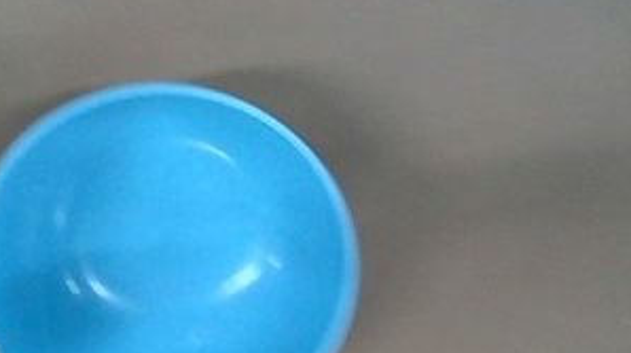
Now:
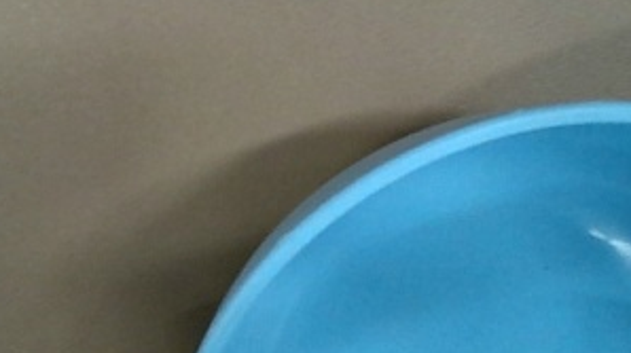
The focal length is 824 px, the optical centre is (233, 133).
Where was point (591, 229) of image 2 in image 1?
[235, 164]
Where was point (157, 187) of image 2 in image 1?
[14, 104]
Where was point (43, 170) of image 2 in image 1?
out of view
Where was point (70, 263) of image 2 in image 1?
out of view
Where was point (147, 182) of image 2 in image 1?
[9, 101]
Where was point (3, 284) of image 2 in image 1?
out of view
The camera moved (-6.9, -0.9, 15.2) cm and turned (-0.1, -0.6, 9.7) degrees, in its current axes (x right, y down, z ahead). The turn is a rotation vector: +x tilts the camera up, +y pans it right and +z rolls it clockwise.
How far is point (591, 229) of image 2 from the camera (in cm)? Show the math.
Match in image 1: (235, 164)
Lens distortion: small
With the camera's turn undone = (235, 164) rotated by (0.1, 0.6, -9.7) degrees = (249, 161)
Parallax in x = 249 - 591 = -342 px
Pixels from centre = 249 - 233 = 16 px
Depth = (focal length · move right - pixels from centre · move ahead) / parallax = (824 · (-6.9) - 16 · 15.2) / (-342) = (-5685.6 - 243.2) / (-342) = -5928.8 / (-342) = 17.3 cm
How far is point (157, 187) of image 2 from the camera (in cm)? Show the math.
Match in image 1: (14, 104)
Lens distortion: small
With the camera's turn undone = (14, 104) rotated by (0.1, 0.6, -9.7) degrees = (21, 139)
Parallax in x = 21 - 157 = -136 px
Pixels from centre = 21 - 233 = -212 px
Depth = (focal length · move right - pixels from centre · move ahead) / parallax = (824 · (-6.9) - (-212) · 15.2) / (-136) = (-5685.6 - (-3222.4)) / (-136) = -2463.2 / (-136) = 18.1 cm
